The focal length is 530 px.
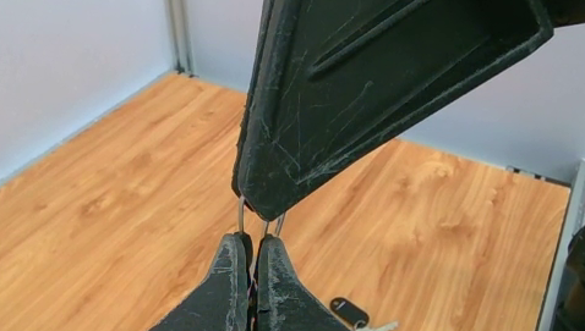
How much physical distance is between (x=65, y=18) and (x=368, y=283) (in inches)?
23.28

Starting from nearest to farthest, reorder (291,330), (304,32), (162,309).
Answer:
(291,330), (304,32), (162,309)

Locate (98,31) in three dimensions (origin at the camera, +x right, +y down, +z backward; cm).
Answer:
(-31.9, -22.1, -85.6)

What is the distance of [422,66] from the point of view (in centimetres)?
13.1

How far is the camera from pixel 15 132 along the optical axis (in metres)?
0.767

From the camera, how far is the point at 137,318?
1.848ft

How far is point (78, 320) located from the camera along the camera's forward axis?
559mm

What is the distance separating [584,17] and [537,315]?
1.771 feet

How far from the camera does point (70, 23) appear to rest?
80.2 centimetres

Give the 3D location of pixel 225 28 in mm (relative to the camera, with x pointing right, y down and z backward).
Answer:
(-124, -252, -979)

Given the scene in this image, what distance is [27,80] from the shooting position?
0.760 metres

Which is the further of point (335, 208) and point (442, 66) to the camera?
point (335, 208)

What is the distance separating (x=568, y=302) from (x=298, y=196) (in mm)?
521

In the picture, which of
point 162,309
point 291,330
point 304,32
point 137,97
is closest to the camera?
point 291,330

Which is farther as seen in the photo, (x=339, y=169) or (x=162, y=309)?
(x=162, y=309)

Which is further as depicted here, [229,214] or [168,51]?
[168,51]

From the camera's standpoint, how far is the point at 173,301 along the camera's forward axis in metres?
0.583

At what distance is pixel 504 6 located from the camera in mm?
125

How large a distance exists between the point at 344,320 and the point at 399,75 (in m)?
0.472

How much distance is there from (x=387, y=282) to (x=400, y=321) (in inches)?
2.16

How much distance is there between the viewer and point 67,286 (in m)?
0.596

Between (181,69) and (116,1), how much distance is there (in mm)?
217

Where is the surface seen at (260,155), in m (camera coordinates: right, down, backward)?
(-0.008, -0.002, -0.125)
